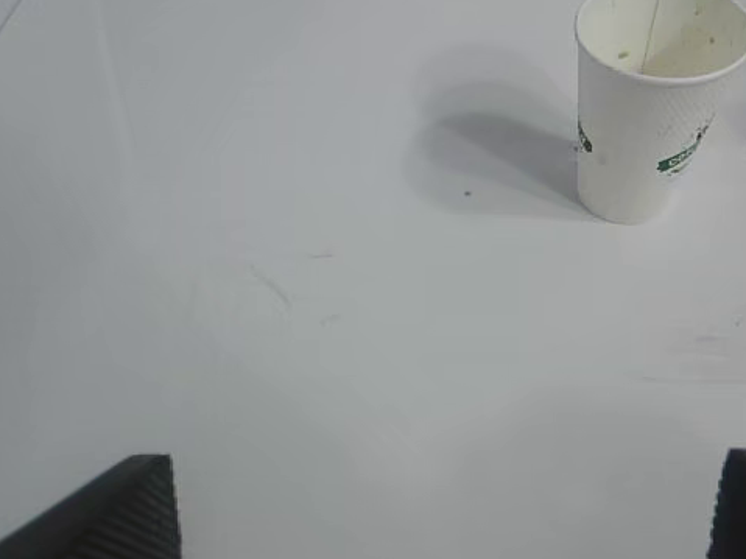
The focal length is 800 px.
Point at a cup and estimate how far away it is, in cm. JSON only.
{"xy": [664, 42], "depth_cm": 47.3}
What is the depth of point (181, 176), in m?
0.518
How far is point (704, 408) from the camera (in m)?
0.422
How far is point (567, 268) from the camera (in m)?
0.476
